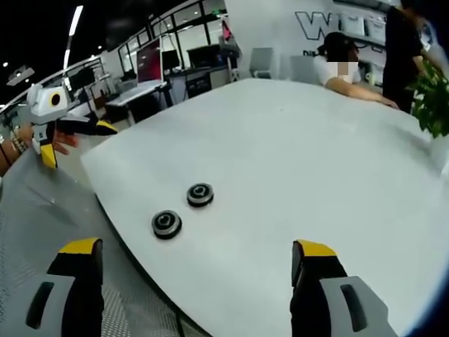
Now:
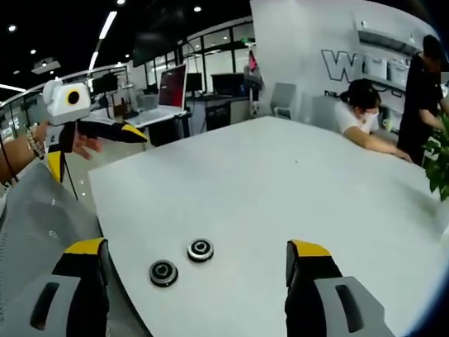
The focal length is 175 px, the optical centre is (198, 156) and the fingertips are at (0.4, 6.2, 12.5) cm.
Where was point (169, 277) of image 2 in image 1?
[172, 226]
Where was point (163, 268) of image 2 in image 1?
[166, 218]
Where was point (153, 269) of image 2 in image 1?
[155, 221]
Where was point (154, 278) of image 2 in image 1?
[157, 230]
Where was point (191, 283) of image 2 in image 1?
[194, 230]
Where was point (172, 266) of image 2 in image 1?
[174, 215]
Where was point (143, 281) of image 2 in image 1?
[146, 235]
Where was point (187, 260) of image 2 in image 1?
[188, 206]
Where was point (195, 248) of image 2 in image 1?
[194, 192]
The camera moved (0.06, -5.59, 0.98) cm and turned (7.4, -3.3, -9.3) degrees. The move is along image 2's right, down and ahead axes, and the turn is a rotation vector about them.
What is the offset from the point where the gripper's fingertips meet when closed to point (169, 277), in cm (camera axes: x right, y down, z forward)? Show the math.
In image 1: (172, 226)
Lens distortion: too large to triangulate
Estimated depth ≈ 20.6 cm
Right of the camera ≈ -4.2 cm
Down from the camera ≈ 17.4 cm
From the fingertips = (right, down, depth) - fingertips = (-4.2, 17.4, 20.6) - (0.4, 6.2, 12.5) = (-4.6, 11.2, 8.1) cm
Between the fingers? no
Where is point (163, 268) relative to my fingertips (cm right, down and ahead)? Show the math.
In image 1: (166, 218)
Lens distortion: too large to triangulate
Estimated depth ≈ 21.9 cm
Right of the camera ≈ -5.1 cm
Down from the camera ≈ 16.7 cm
From the fingertips = (right, down, depth) - fingertips = (-5.1, 16.7, 21.9) - (0.4, 6.2, 12.5) = (-5.5, 10.5, 9.4) cm
Between the fingers? no
